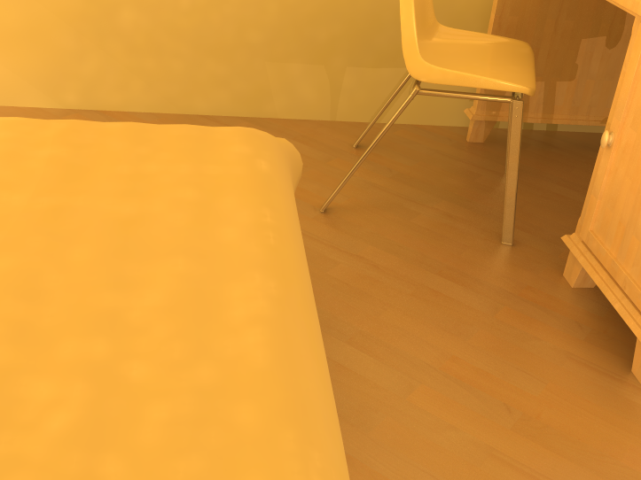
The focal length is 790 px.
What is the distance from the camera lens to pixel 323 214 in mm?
2202

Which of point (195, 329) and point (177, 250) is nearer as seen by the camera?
point (195, 329)

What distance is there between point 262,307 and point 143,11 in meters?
1.80

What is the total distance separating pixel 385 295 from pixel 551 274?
1.56 feet

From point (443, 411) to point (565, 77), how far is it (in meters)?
1.58

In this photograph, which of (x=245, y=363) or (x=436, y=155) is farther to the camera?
(x=436, y=155)

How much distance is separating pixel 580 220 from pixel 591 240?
0.09 m

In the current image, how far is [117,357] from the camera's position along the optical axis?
0.94m

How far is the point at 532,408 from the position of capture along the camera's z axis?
1.56 metres

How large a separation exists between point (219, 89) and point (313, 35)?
37cm

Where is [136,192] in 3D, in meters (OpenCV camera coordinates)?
(-0.30, -0.08, 1.30)

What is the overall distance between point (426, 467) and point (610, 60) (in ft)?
5.98

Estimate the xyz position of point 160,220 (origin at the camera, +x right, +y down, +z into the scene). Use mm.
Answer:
(-245, -30, 1229)

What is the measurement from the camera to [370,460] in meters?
1.40

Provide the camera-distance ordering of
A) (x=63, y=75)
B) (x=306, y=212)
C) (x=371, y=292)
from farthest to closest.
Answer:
(x=63, y=75), (x=306, y=212), (x=371, y=292)

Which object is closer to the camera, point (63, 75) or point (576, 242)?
point (576, 242)

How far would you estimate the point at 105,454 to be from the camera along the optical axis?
81cm

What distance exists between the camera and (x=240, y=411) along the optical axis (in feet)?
2.87

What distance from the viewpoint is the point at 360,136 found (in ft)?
8.58

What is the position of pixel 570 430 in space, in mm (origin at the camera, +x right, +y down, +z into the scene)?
(488, 373, 1512)

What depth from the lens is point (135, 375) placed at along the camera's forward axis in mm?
915

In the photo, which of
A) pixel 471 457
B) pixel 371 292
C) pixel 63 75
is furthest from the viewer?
pixel 63 75

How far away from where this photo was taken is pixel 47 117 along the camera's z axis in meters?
2.62
